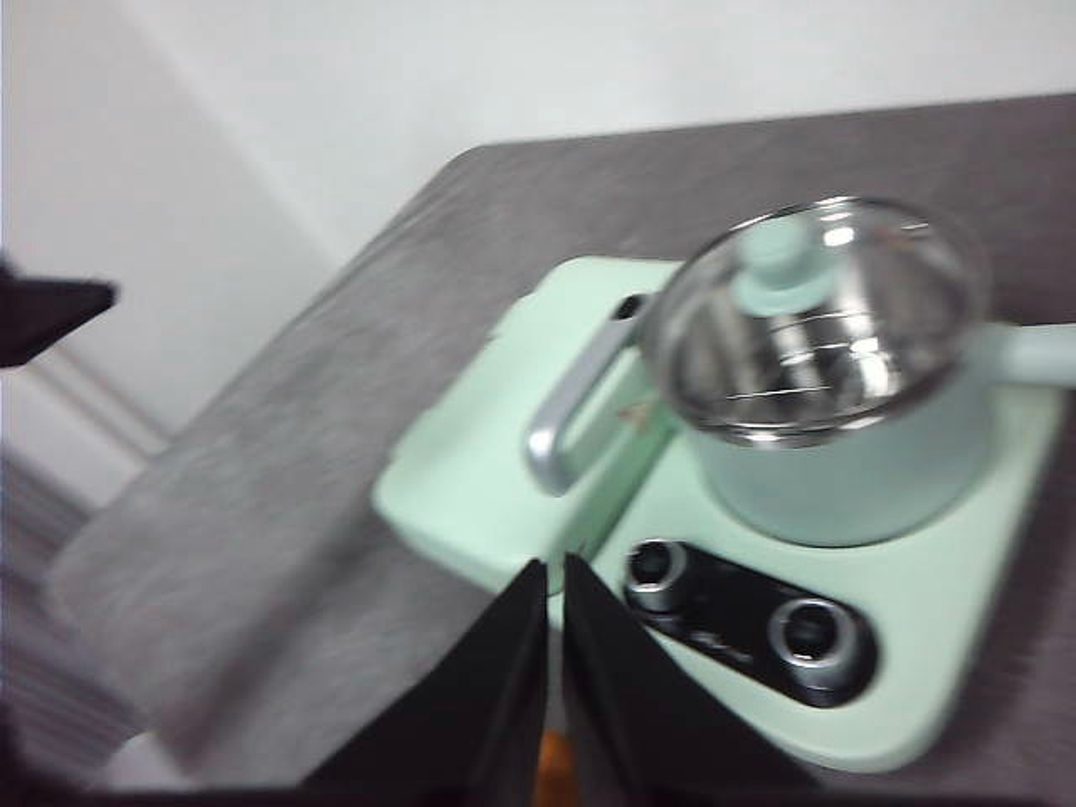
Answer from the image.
Prompt: For a two-finger grasp, how wide is the knob at 812,631 in cm? Leave out the unit.
Response: 3.7

